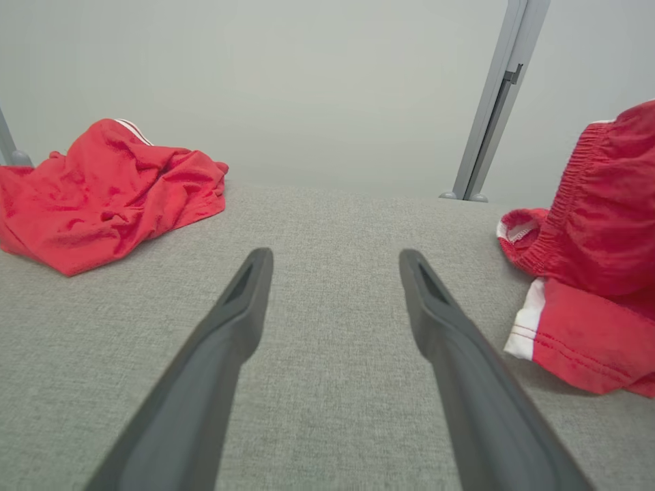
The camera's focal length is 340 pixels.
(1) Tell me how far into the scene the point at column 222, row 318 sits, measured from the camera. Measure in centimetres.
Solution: 8.2 cm
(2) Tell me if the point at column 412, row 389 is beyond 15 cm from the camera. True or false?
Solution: True
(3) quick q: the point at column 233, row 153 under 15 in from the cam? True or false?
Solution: False
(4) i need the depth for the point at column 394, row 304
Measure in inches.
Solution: 9.8 in
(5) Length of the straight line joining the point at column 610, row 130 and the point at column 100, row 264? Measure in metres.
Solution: 0.397 m
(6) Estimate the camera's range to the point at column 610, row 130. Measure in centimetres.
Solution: 21.7 cm
